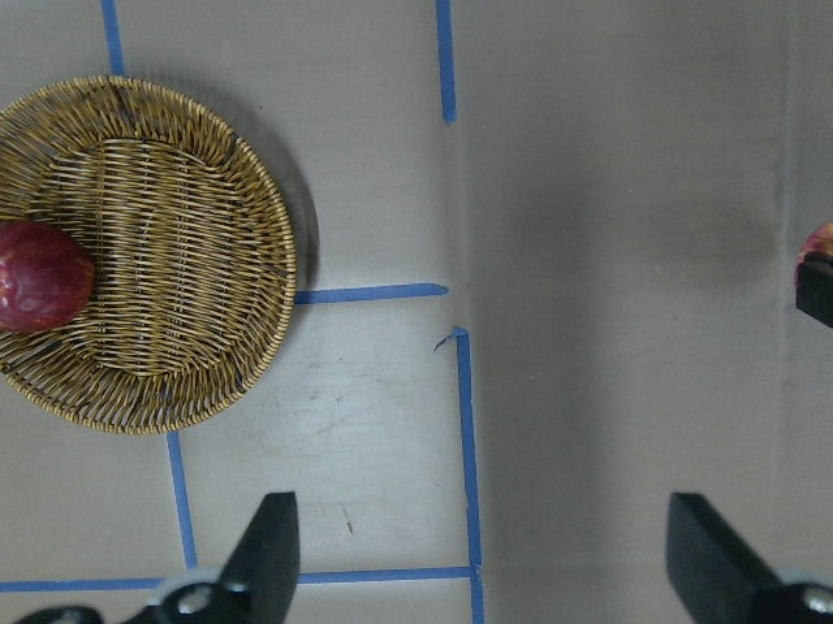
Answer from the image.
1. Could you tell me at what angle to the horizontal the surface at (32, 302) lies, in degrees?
approx. 44°
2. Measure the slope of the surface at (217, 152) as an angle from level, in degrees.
approx. 48°
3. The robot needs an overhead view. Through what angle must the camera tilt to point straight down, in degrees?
approx. 10°
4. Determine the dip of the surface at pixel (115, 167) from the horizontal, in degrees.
approx. 2°
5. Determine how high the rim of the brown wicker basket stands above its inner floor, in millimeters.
approx. 35 mm
